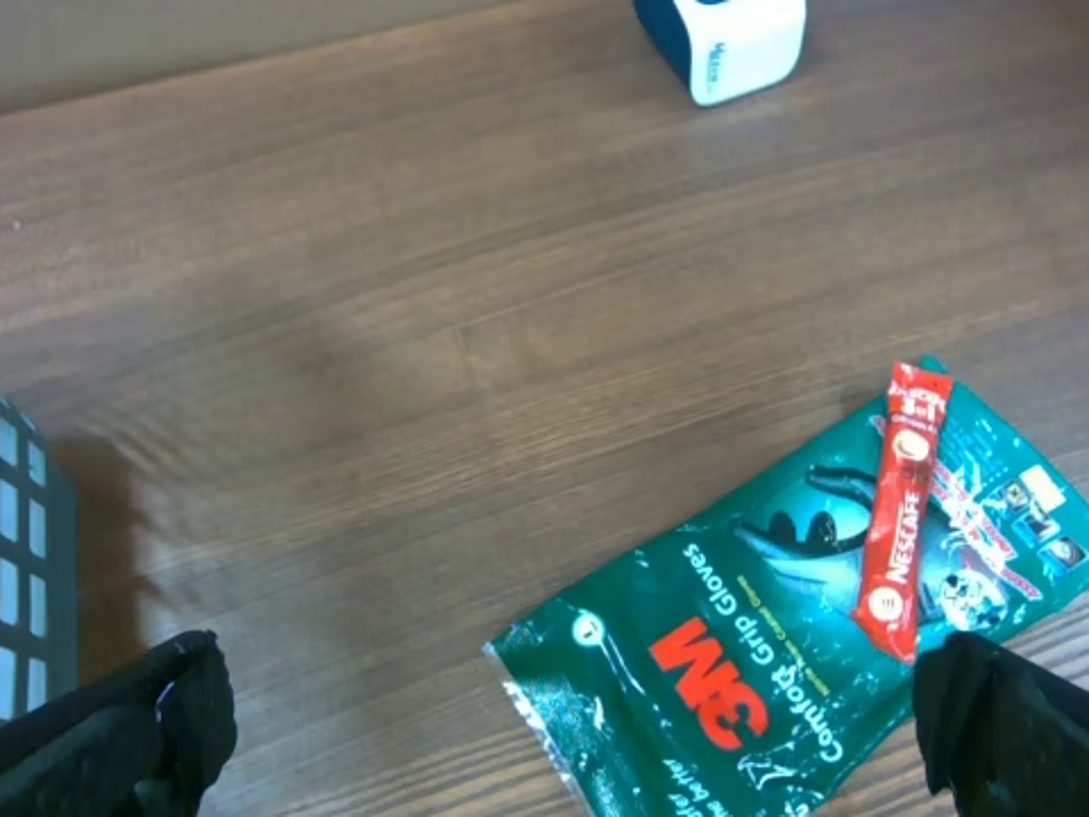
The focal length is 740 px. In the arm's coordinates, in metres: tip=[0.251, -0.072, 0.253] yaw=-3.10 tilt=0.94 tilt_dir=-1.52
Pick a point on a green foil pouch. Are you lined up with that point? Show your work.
Green foil pouch: pixel (706, 691)
Where the gripper would land if lowered vertically: (585, 756)
Gap right in the image ~ 0.054 m
Gap up in the image ~ 0.027 m
Image right, in the arm's axes = (cos(yaw), sin(yaw)) = (cos(-3.10), sin(-3.10)) = (-0.999, -0.042)
Image up, in the arm's axes = (-sin(yaw), cos(yaw)) = (0.042, -0.999)
Move = gap right * image right + gap up * image up = 0.054 * (-0.999, -0.042) + 0.027 * (0.042, -0.999) = (-0.053, -0.029) m
Goal = tip + move = (0.251, -0.072) + (-0.053, -0.029) = (0.198, -0.101) m
Length of the move = sqrt((-0.053)**2 + (-0.029)**2) = 0.060 m
Lined up (within 0.02 m)? 0.060 >= 0.02, so no
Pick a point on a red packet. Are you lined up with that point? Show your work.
Red packet: pixel (917, 396)
Where the gripper would land if lowered vertically: (585, 756)
Gap right in the image ~ 0.174 m
Gap up in the image ~ 0.172 m
Image right, in the arm's axes = (cos(yaw), sin(yaw)) = (cos(-3.10), sin(-3.10)) = (-0.999, -0.042)
Image up, in the arm's axes = (-sin(yaw), cos(yaw)) = (0.042, -0.999)
Move = gap right * image right + gap up * image up = 0.174 * (-0.999, -0.042) + 0.172 * (0.042, -0.999) = (-0.167, -0.179) m
Goal = tip + move = (0.251, -0.072) + (-0.167, -0.179) = (0.084, -0.251) m
Length of the move = sqrt((-0.167)**2 + (-0.179)**2) = 0.245 m
Lined up (within 0.02 m)? 0.245 >= 0.02, so no
